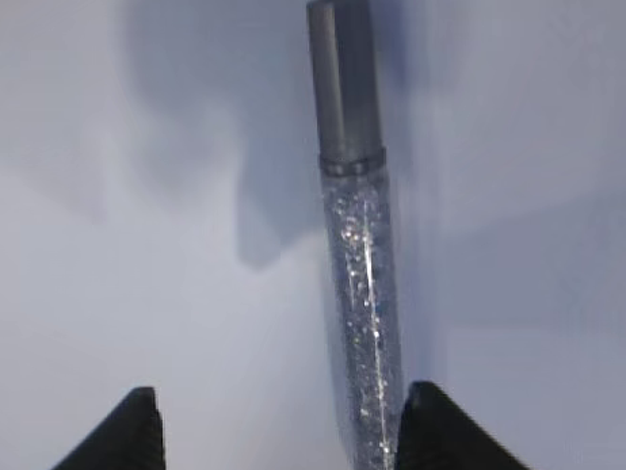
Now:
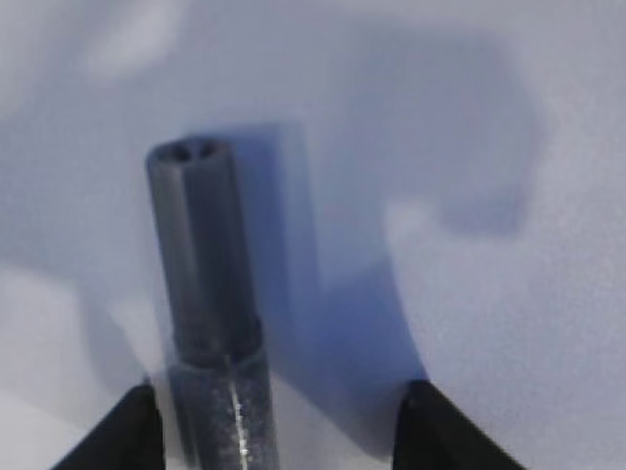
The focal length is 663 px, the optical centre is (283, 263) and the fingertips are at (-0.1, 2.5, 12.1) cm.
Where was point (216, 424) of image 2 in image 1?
[347, 224]
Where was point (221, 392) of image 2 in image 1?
[353, 197]
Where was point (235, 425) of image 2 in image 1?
[362, 228]
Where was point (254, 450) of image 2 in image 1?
[376, 253]
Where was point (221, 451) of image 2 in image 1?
[350, 250]
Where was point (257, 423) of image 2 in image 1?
[380, 228]
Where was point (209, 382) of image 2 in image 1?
[344, 189]
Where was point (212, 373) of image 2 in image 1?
[346, 181]
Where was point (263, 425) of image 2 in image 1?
[385, 232]
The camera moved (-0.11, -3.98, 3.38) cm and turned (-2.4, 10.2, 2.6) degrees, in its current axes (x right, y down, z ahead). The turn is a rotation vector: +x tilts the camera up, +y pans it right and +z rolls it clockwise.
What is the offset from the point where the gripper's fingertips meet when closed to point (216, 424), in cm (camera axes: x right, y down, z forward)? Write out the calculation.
Same point in image 1: (347, 224)
Lens distortion: small
Corrected for the turn = (347, 224) rotated by (2.4, -10.2, -2.6) degrees = (226, 196)
Disparity in y = 196 - 424 = -228 px
Pixels from centre = 196 - 263 = -67 px
Depth = (focal length × move down - pixels from centre × move ahead) / disparity = (663 × (-3.98) - (-67) × 3.38) / (-228) = (-2638.74 - (-226.46)) / (-228) = -2412.28 / (-228) = 10.6 cm
Right of the camera = (x - centre x) × depth / focal length = (216 - 283) × 10.6 / 663 = -1.1 cm
Down from the camera = (y - centre y) × depth / focal length = (424 - 263) × 10.6 / 663 = 2.6 cm
From the fingertips = (right, down, depth) - fingertips = (-1.1, 2.6, 10.6) - (-0.1, 2.5, 12.1) = (-1.0, 0.1, -1.5) cm
Would the fingertips close on that exact spot? yes
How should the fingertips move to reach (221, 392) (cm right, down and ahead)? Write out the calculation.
Same point in image 1: (353, 197)
Lens distortion: small
Corrected for the turn = (353, 197) rotated by (2.4, -10.2, -2.6) degrees = (231, 169)
Disparity in y = 169 - 392 = -223 px
Pixels from centre = 169 - 263 = -94 px
Depth = (focal length × move down - pixels from centre × move ahead) / disparity = (663 × (-3.98) - (-94) × 3.38) / (-223) = (-2638.74 - (-317.72)) / (-223) = -2321.02 / (-223) = 10.4 cm
Right of the camera = (x - centre x) × depth / focal length = (221 - 283) × 10.4 / 663 = -1.0 cm
Down from the camera = (y - centre y) × depth / focal length = (392 - 263) × 10.4 / 663 = 2.0 cm
From the fingertips = (right, down, depth) - fingertips = (-1.0, 2.0, 10.4) - (-0.1, 2.5, 12.1) = (-0.9, -0.5, -1.7) cm
Would the fingertips close on that exact spot? maybe
